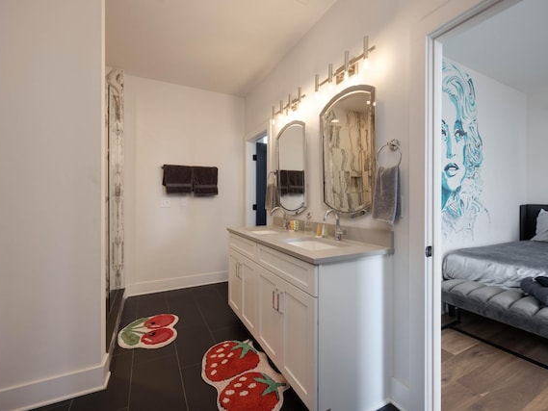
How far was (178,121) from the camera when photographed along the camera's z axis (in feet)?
11.3

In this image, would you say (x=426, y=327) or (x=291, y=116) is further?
(x=291, y=116)

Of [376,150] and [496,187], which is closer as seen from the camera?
[376,150]

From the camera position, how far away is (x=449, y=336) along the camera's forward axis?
219 centimetres

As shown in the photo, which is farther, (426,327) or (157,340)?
(157,340)

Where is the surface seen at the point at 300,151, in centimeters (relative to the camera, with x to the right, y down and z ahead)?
(25, -51, 243)

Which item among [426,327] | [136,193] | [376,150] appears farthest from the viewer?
[136,193]

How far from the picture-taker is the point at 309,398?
1.28 m

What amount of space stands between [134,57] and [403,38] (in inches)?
106

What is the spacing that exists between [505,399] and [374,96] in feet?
6.45

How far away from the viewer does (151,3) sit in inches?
78.9

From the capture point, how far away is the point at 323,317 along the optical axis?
1257mm

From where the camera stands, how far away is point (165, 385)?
162cm

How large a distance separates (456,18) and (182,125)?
311 cm

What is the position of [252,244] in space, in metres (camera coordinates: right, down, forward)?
(-0.17, 0.31, 2.03)

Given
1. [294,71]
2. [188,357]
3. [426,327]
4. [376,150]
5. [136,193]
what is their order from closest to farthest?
[426,327] < [376,150] < [188,357] < [294,71] < [136,193]

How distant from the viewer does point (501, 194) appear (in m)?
3.32

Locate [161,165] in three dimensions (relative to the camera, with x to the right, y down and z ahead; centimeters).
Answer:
(-147, -53, 335)

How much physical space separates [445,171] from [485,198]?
38.0 inches

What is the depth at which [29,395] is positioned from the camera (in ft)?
4.86

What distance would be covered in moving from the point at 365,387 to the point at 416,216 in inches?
38.5

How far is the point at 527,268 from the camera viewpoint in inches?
84.0

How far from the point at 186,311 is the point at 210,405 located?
4.59ft
